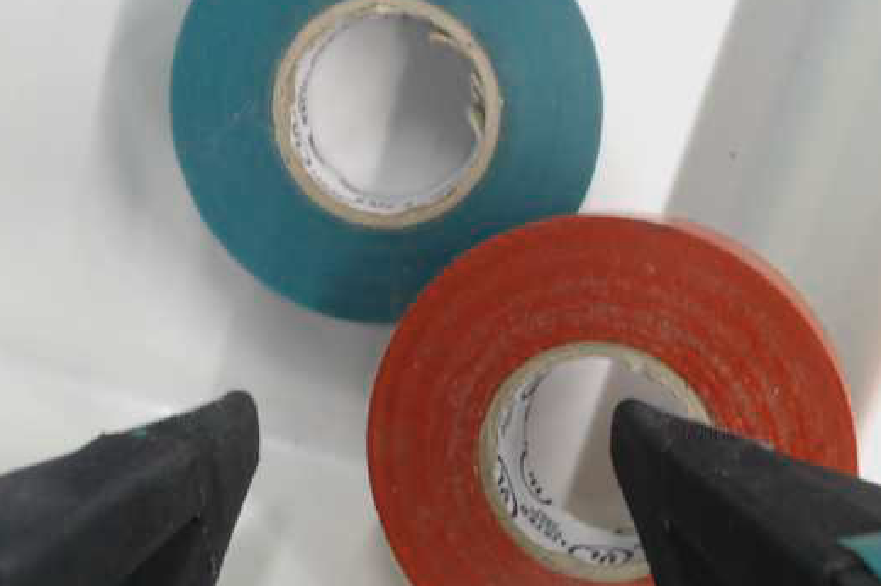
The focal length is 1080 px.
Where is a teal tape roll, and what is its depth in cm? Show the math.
Position in the image: (348, 270)
Edge pixels: (177, 149), (597, 149)
Apparent size = 597 − 177 = 420 px
Physical size ≈ 6.9 cm
Distance from the camera = focal length × physical size ÷ apparent size = 1080 × 6.9 ÷ 420 = 17.7 cm
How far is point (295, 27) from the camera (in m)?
0.172
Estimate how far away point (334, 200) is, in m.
0.179
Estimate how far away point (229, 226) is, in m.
0.180
